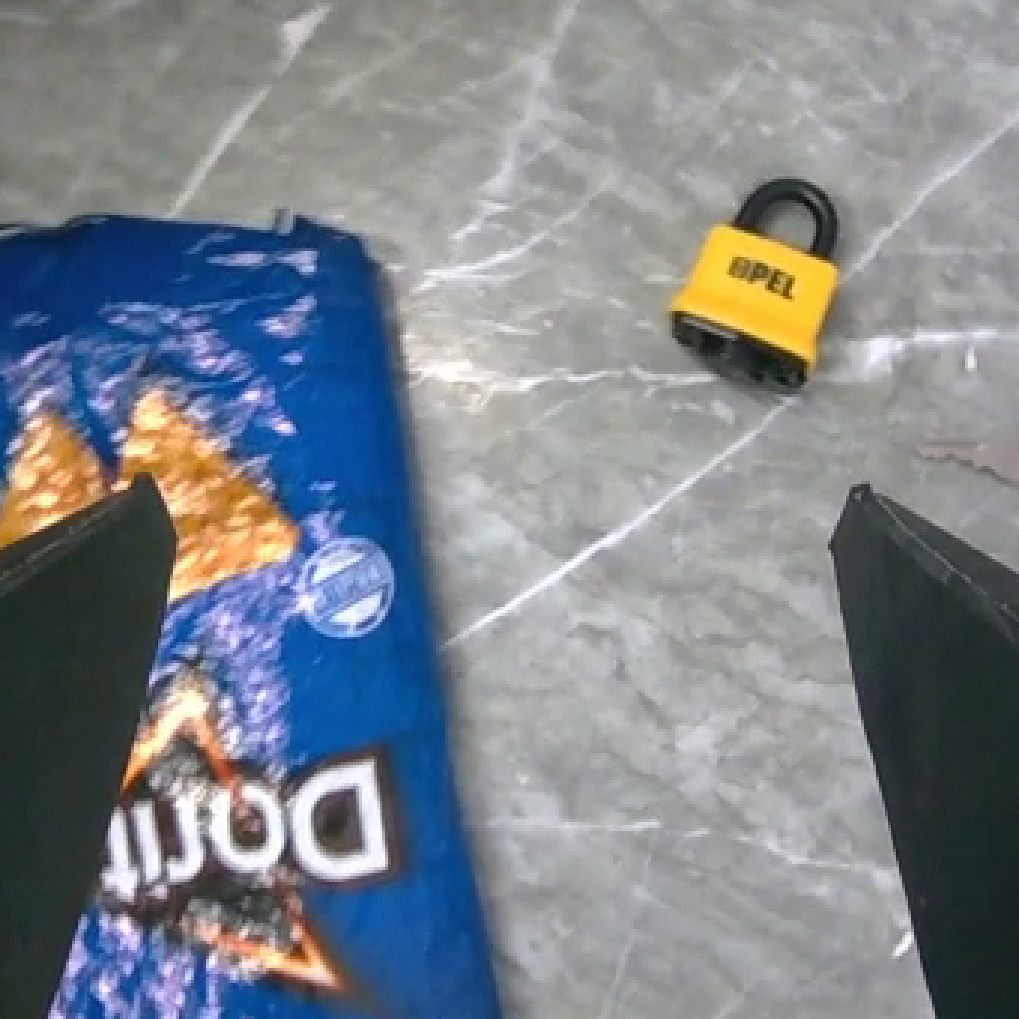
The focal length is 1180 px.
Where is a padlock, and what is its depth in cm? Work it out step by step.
Position in the image: (751, 306)
Edges: (732, 374), (789, 179)
Size in pixels = sqrt((789 - 732)**2 + (374 - 179)**2) = 203 px
Physical size ~ 6.9 cm
Distance from the camera = focal length * physical size / size in pixels = 1180 * 6.9 / 203 = 40.1 cm
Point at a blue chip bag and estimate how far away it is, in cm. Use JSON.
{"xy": [282, 942], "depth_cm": 33.7}
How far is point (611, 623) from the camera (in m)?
0.384
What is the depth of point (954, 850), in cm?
10.7
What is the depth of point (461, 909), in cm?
35.4
